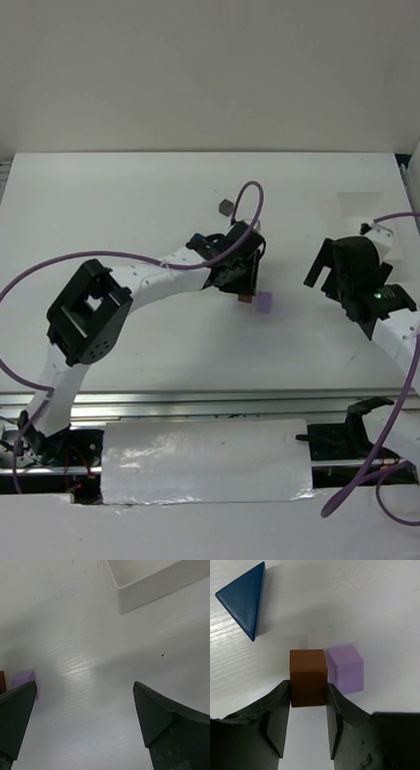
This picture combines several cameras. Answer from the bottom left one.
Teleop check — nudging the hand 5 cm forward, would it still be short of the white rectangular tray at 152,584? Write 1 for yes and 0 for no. 1
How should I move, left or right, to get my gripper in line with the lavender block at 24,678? left
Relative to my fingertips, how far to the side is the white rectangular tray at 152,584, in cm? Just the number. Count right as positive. 7.1
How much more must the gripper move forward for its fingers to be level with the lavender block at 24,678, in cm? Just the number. 7.4
